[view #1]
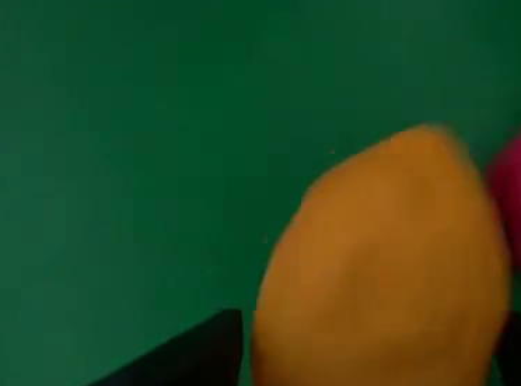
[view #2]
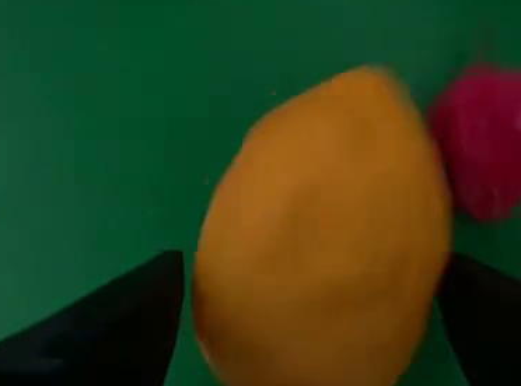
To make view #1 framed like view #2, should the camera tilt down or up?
down

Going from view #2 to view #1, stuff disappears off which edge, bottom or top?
bottom

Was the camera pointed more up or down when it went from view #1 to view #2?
down

